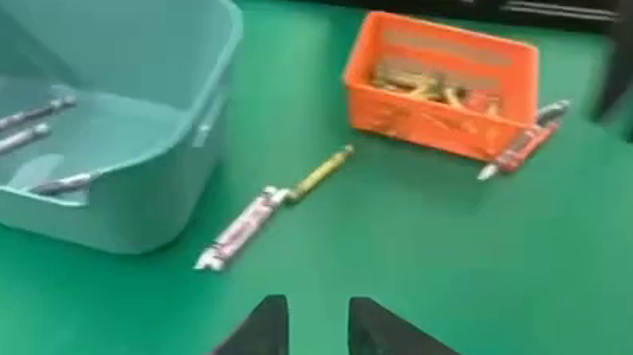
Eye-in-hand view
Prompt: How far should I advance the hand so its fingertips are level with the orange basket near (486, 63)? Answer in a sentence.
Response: Along the tool axis, the orange basket near (486, 63) sits beyond the tool tip by 40.4 cm.

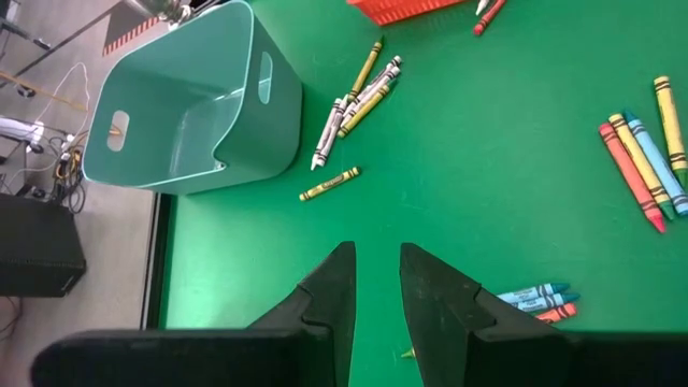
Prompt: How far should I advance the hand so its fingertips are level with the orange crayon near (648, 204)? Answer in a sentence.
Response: Along the tool axis, the orange crayon near (648, 204) sits beyond the tool tip by 13.8 cm.

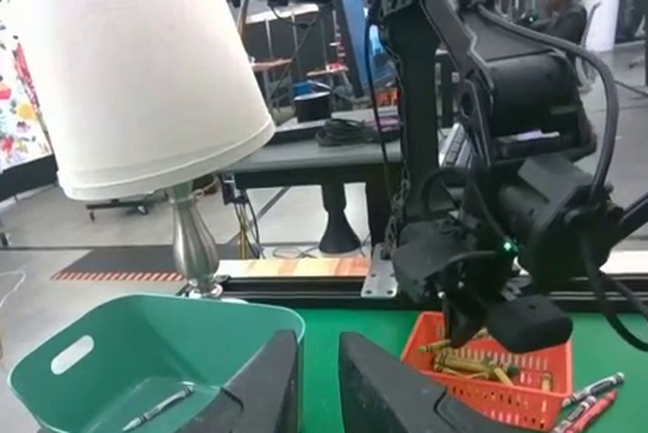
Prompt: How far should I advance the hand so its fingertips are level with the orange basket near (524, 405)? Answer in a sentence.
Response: Along the tool axis, the orange basket near (524, 405) sits beyond the tool tip by 27.1 cm.

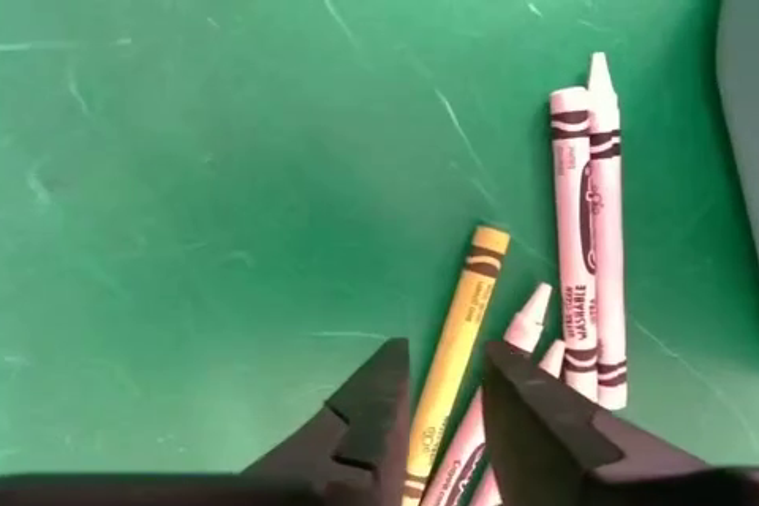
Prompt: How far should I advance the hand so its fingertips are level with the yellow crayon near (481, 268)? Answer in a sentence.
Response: Along the tool axis, the yellow crayon near (481, 268) sits beyond the tool tip by 2.6 cm.

